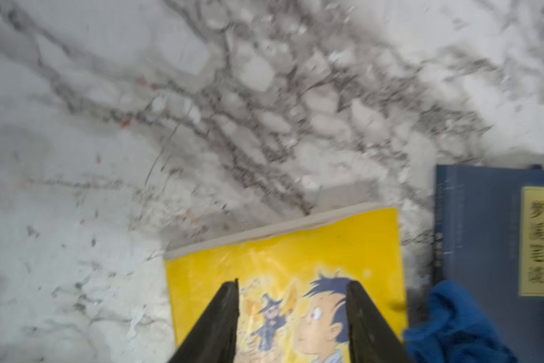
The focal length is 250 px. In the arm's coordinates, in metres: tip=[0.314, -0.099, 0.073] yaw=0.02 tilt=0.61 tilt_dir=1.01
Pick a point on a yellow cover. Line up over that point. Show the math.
Yellow cover: pixel (294, 271)
Where the gripper would land: (255, 248)
Gap right in the image ≈ 0.023 m
Gap up in the image ≈ -0.014 m
Image right, in the arm's axes = (cos(yaw), sin(yaw)) = (cos(0.02), sin(0.02)) = (1.000, 0.020)
Image up, in the arm's axes = (-sin(yaw), cos(yaw)) = (-0.020, 1.000)
Move = gap right × image right + gap up × image up = 0.023 × (1.000, 0.020) + (-0.014) × (-0.020, 1.000) = (0.023, -0.014) m
Target = tip + move = (0.314, -0.099) + (0.023, -0.014) = (0.337, -0.113) m
Distance to move = √(0.023² + (-0.014)²) = 0.027 m
Already lined up (within 0.02 m)? 0.027 ≥ 0.02, so no
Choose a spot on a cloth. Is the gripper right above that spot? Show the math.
Cloth: pixel (460, 340)
Where the gripper would land: (255, 248)
Gap right in the image ≈ 0.124 m
Gap up in the image ≈ -0.060 m
Image right, in the arm's axes = (cos(yaw), sin(yaw)) = (cos(0.02), sin(0.02)) = (1.000, 0.020)
Image up, in the arm's axes = (-sin(yaw), cos(yaw)) = (-0.020, 1.000)
Move = gap right × image right + gap up × image up = 0.124 × (1.000, 0.020) + (-0.060) × (-0.020, 1.000) = (0.125, -0.058) m
Target = tip + move = (0.314, -0.099) + (0.125, -0.058) = (0.439, -0.157) m
Distance to move = √(0.125² + (-0.058)²) = 0.138 m
Lined up (within 0.02 m)? 0.138 ≥ 0.02, so no
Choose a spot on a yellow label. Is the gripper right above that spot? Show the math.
Yellow label: pixel (537, 224)
Where the gripper would land: (255, 248)
Gap right in the image ≈ 0.252 m
Gap up in the image ≈ -0.008 m, ignoring height (the point only appears above the landing spot because of the viewpoint)
Image right, in the arm's axes = (cos(yaw), sin(yaw)) = (cos(0.02), sin(0.02)) = (1.000, 0.020)
Image up, in the arm's axes = (-sin(yaw), cos(yaw)) = (-0.020, 1.000)
Move = gap right × image right + gap up × image up = 0.252 × (1.000, 0.020) + (-0.008) × (-0.020, 1.000) = (0.252, -0.003) m
Target = tip + move = (0.314, -0.099) + (0.252, -0.003) = (0.566, -0.102) m
Distance to move = √(0.252² + (-0.003)²) = 0.252 m
Lined up (within 0.02 m)? 0.252 ≥ 0.02, so no
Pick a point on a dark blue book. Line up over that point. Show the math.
Dark blue book: pixel (499, 208)
Where the gripper would land: (255, 248)
Gap right in the image ≈ 0.213 m
Gap up in the image ≈ 0.006 m
Image right, in the arm's axes = (cos(yaw), sin(yaw)) = (cos(0.02), sin(0.02)) = (1.000, 0.020)
Image up, in the arm's axes = (-sin(yaw), cos(yaw)) = (-0.020, 1.000)
Move = gap right × image right + gap up × image up = 0.213 × (1.000, 0.020) + 0.006 × (-0.020, 1.000) = (0.213, 0.010) m
Target = tip + move = (0.314, -0.099) + (0.213, 0.010) = (0.527, -0.089) m
Distance to move = √(0.213² + 0.010²) = 0.213 m
Already lined up (within 0.02 m)? 0.213 ≥ 0.02, so no
